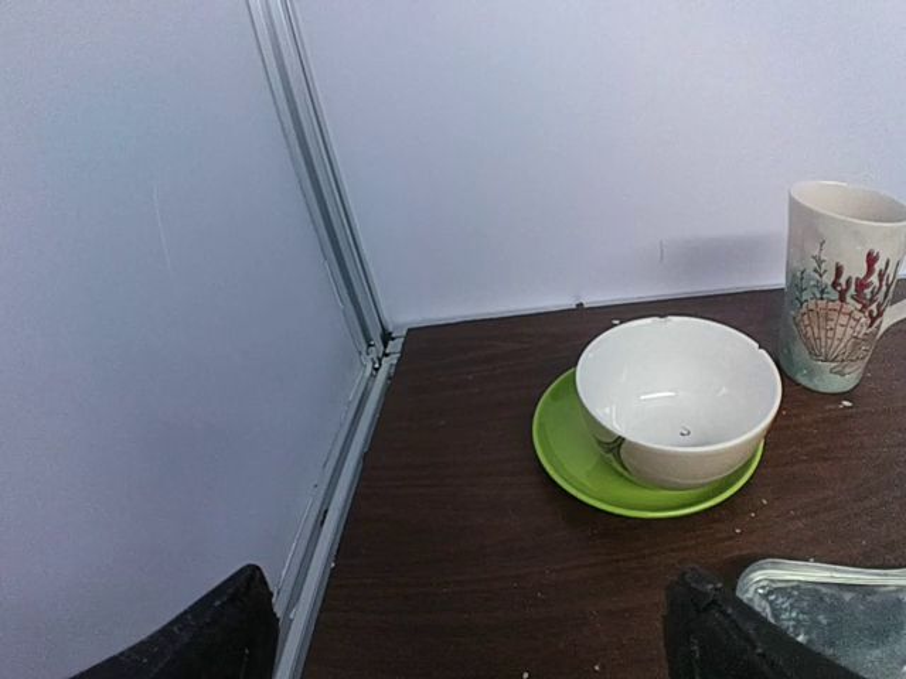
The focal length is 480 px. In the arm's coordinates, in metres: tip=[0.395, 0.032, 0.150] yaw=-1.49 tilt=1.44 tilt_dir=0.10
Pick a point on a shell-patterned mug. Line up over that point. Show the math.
Shell-patterned mug: pixel (847, 229)
Going straight down, the gripper lands: below the picture
Gap right in the picture ≈ 0.231 m
Gap up in the picture ≈ 0.174 m
Picture right, in the arm's axes = (cos(yaw), sin(yaw)) = (cos(-1.49), sin(-1.49)) = (0.081, -0.997)
Picture up, in the arm's axes = (-sin(yaw), cos(yaw)) = (0.997, 0.081)
Move = gap right * picture right + gap up * picture up = 0.231 * (0.081, -0.997) + 0.174 * (0.997, 0.081) = (0.192, -0.216) m
Target = tip + move = (0.395, 0.032) + (0.192, -0.216) = (0.587, -0.184) m
Length of the move = sqrt(0.192^2 + (-0.216)^2) = 0.289 m
Lined up before moving (within 0.02 m)? 0.289 >= 0.02, so no
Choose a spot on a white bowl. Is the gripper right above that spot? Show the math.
White bowl: pixel (681, 392)
Going straight down, the gripper lands: below the picture
Gap right in the picture ≈ 0.121 m
Gap up in the picture ≈ 0.182 m
Picture right, in the arm's axes = (cos(yaw), sin(yaw)) = (cos(-1.49), sin(-1.49)) = (0.081, -0.997)
Picture up, in the arm's axes = (-sin(yaw), cos(yaw)) = (0.997, 0.081)
Move = gap right * picture right + gap up * picture up = 0.121 * (0.081, -0.997) + 0.182 * (0.997, 0.081) = (0.191, -0.106) m
Target = tip + move = (0.395, 0.032) + (0.191, -0.106) = (0.586, -0.074) m
Length of the move = sqrt(0.191^2 + (-0.106)^2) = 0.218 m
Lined up (within 0.02 m)? 0.218 >= 0.02, so no
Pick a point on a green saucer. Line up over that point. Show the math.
Green saucer: pixel (571, 456)
Going straight down, the gripper lands: below the picture
Gap right in the picture ≈ 0.041 m
Gap up in the picture ≈ 0.157 m
Picture right, in the arm's axes = (cos(yaw), sin(yaw)) = (cos(-1.49), sin(-1.49)) = (0.081, -0.997)
Picture up, in the arm's axes = (-sin(yaw), cos(yaw)) = (0.997, 0.081)
Move = gap right * picture right + gap up * picture up = 0.041 * (0.081, -0.997) + 0.157 * (0.997, 0.081) = (0.160, -0.028) m
Target = tip + move = (0.395, 0.032) + (0.160, -0.028) = (0.555, 0.004) m
Length of the move = sqrt(0.160^2 + (-0.028)^2) = 0.162 m
Lined up before moving (within 0.02 m)? 0.162 >= 0.02, so no
